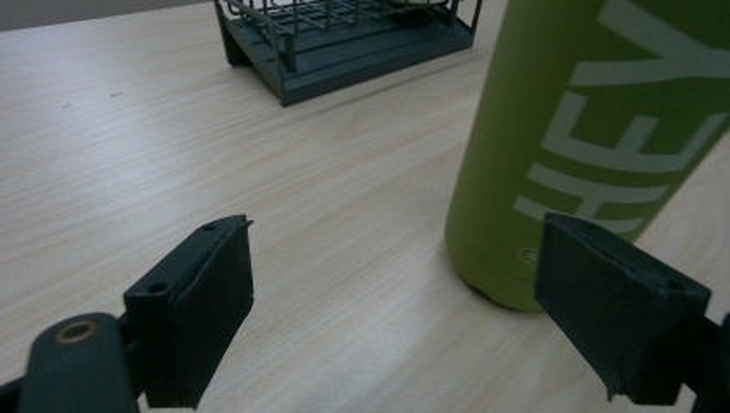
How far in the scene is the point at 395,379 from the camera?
13.8 cm

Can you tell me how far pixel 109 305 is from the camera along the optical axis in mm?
154

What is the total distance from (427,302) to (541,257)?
3.02 inches

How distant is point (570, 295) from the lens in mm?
84

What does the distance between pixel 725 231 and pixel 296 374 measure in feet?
0.781

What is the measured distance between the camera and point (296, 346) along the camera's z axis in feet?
0.476

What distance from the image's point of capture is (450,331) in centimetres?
15.3

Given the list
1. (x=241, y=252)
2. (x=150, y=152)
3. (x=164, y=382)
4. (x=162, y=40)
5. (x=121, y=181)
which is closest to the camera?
(x=164, y=382)

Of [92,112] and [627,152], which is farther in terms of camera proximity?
[92,112]

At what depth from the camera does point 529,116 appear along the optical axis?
0.108m

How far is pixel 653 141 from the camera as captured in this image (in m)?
0.095

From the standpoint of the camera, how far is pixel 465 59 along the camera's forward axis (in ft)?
1.210

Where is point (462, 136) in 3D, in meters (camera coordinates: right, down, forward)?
(0.068, -0.049, 0.262)

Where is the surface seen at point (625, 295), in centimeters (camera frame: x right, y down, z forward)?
(4.8, 1.6, 6.9)

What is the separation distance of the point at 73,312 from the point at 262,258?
0.253 feet

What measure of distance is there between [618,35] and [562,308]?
0.210ft

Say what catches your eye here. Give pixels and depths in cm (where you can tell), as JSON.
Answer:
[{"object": "green bottle", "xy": [594, 136], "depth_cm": 9.9}, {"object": "wire basket", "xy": [345, 33]}]

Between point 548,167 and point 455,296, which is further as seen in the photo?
point 455,296
